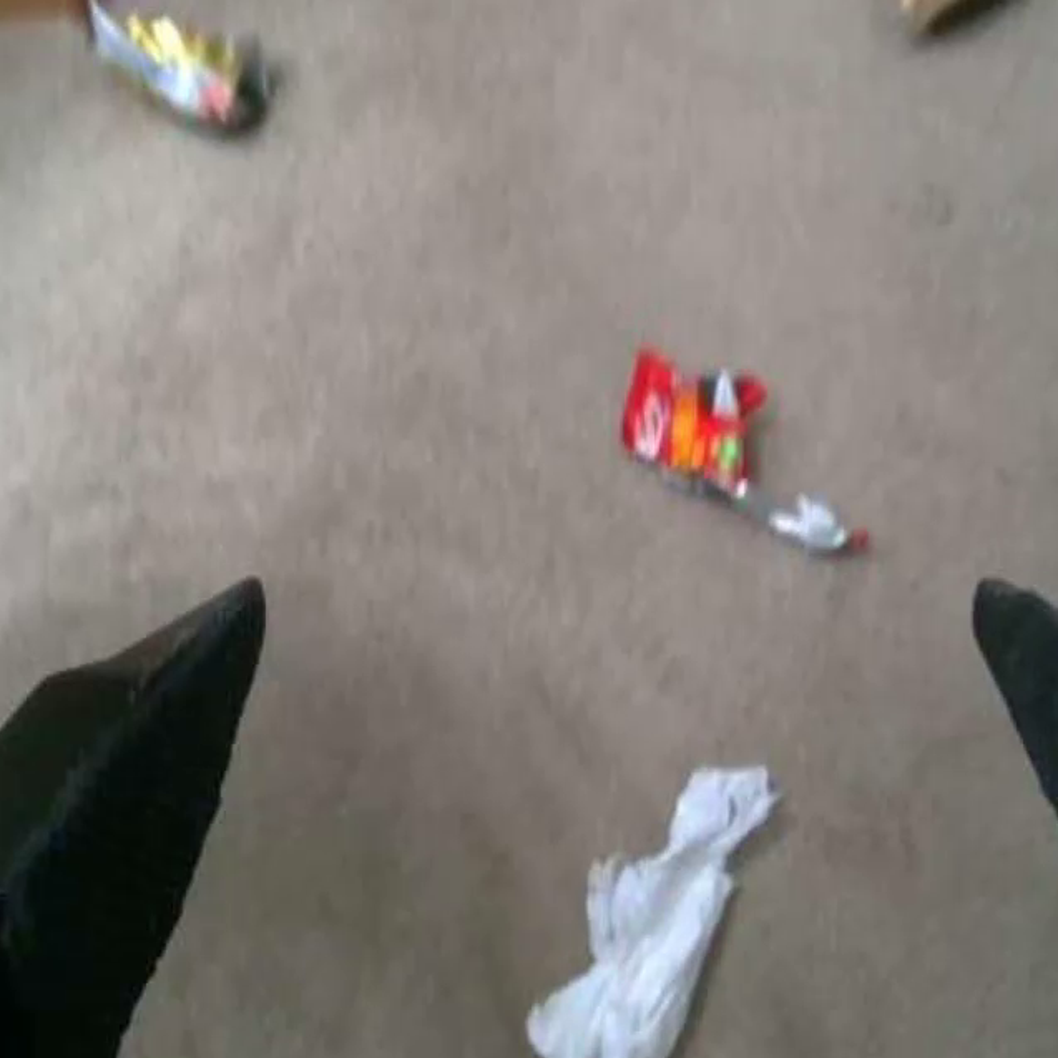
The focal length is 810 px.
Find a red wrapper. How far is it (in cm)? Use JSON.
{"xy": [700, 435], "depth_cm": 33.7}
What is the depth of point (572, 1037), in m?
0.253
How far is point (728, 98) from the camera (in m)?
0.433
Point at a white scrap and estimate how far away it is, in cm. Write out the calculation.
Position in the image: (645, 947)
Endpoints: (585, 913), (704, 963)
Size in the image = √((704 - 585)² + (963 - 913)²) = 129 px
Physical size ≈ 4.1 cm
Depth = focal length × physical size / size in the image = 810 × 4.1 / 129 = 25.7 cm
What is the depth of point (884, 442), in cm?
32.0
